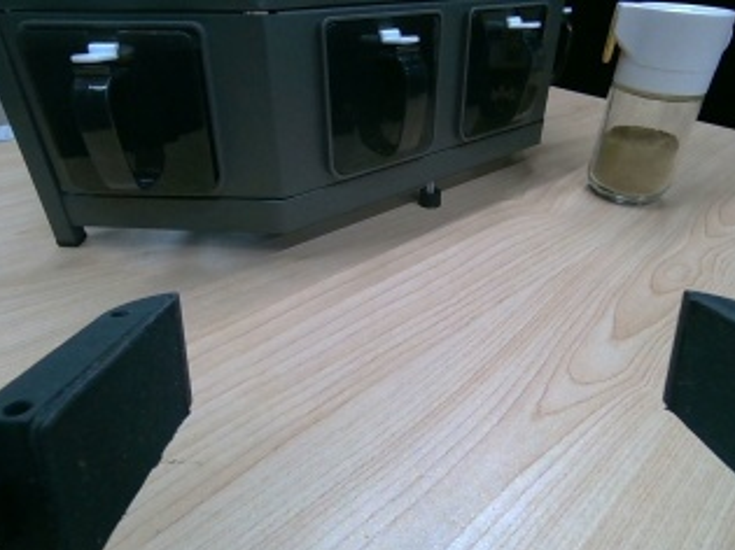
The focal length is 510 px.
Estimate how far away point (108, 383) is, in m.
0.071
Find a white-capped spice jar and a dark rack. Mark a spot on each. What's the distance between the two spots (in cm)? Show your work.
White-capped spice jar: pixel (656, 99), depth ≈ 33.3 cm
Dark rack: pixel (262, 115), depth ≈ 24.9 cm
Gap across the image ≈ 24.5 cm
Depth gap = 33.3 − 24.9 = 8.4 cm
Total distance = √(gap across the image² + depth gap²) = √(24.5² + 8.4²) = 25.9 cm
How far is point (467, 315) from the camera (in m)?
0.263
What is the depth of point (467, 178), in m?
0.422
